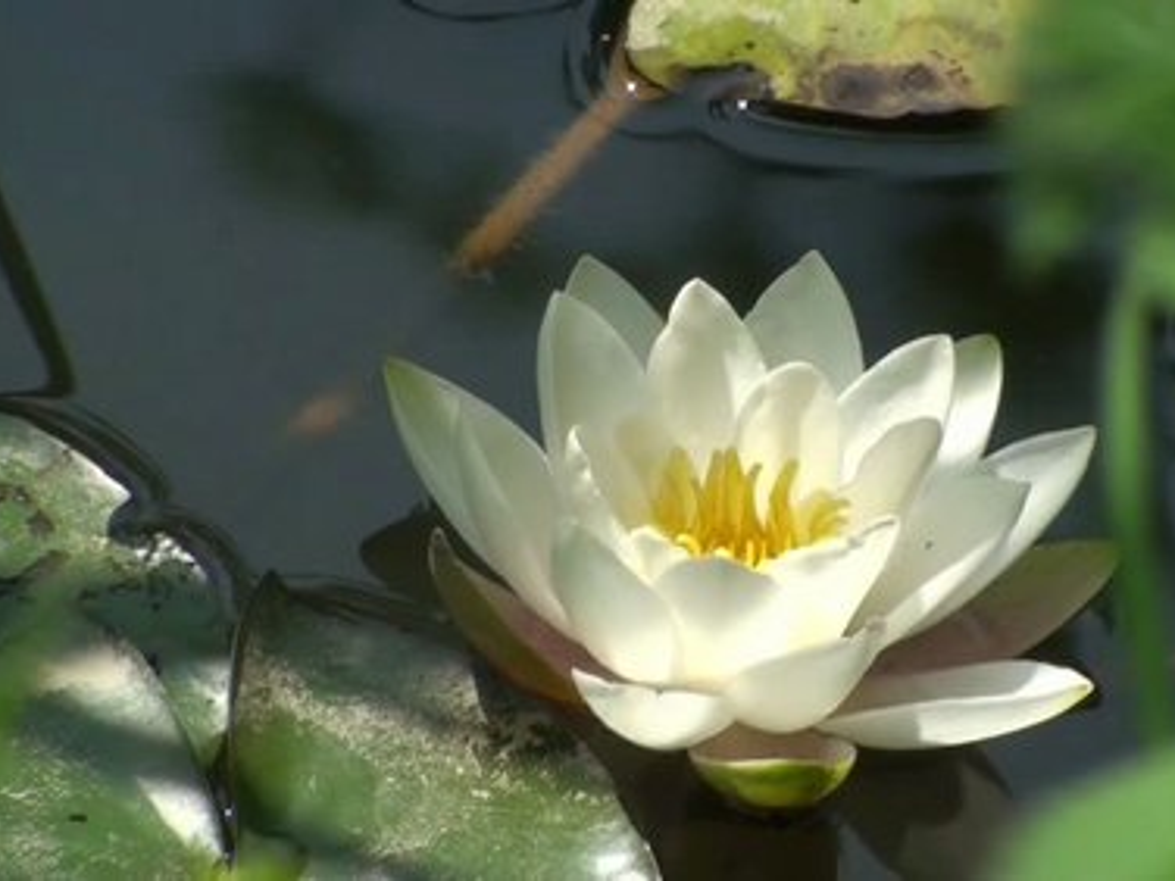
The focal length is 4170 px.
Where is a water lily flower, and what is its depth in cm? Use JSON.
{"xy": [757, 529], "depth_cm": 69.7}
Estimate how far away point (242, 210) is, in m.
0.818
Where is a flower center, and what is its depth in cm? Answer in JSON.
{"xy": [739, 510], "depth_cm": 69.8}
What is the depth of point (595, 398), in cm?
70.3
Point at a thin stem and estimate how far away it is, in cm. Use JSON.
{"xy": [1135, 510], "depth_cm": 52.1}
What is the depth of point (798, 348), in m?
0.724
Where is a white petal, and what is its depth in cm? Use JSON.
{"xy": [957, 704], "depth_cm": 69.0}
